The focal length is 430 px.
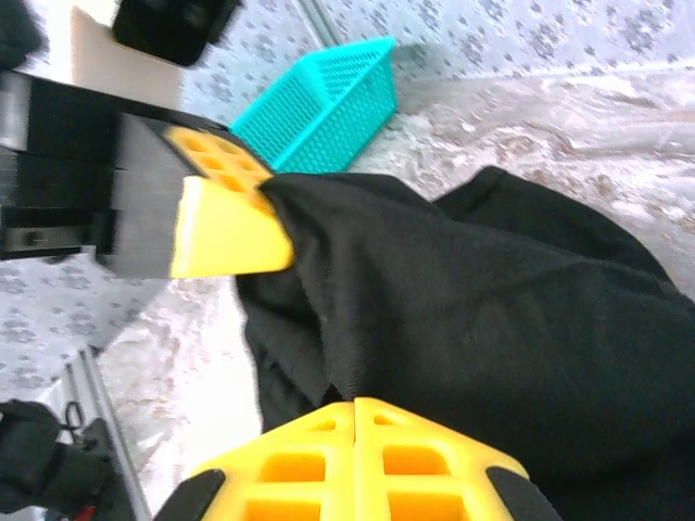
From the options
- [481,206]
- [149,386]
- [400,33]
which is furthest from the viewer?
[400,33]

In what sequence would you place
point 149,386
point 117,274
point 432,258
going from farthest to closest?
point 149,386 > point 117,274 > point 432,258

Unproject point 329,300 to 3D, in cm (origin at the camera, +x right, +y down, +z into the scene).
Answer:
(-0.6, 1.2, 12.6)

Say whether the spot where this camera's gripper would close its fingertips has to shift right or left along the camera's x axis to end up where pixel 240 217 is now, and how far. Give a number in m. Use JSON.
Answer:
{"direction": "left", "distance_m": 0.036}

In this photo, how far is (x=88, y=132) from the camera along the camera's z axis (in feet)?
0.482

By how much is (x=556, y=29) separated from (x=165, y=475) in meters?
0.709

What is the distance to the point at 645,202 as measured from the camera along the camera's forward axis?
37.6cm

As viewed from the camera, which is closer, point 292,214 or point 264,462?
point 264,462

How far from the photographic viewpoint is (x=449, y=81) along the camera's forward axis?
691 millimetres

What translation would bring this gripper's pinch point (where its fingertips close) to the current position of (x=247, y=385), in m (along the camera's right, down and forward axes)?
(-0.116, 0.106, 0.386)

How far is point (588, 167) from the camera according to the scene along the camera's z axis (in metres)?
0.433

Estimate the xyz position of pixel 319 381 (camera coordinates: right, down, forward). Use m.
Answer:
(-0.009, 0.036, 0.127)

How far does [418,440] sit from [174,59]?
0.547ft

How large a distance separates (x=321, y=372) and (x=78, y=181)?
113 millimetres

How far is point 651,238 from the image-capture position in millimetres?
352

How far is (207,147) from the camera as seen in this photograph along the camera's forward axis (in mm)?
155

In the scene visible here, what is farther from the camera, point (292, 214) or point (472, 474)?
point (292, 214)

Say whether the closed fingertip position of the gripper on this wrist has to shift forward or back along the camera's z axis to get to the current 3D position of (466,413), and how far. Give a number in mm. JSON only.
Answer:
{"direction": "forward", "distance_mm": 25}

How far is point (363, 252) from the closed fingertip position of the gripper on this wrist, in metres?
0.053

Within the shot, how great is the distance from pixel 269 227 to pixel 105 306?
73.1 cm

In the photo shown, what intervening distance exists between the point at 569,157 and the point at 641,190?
0.290 ft

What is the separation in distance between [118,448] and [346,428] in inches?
22.02

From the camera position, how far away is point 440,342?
12.3cm

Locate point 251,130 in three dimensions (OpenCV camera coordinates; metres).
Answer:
(-0.178, -0.237, 0.770)

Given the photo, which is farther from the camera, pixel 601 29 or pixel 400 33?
pixel 400 33

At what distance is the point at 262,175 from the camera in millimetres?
165

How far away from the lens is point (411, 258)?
5.10 inches
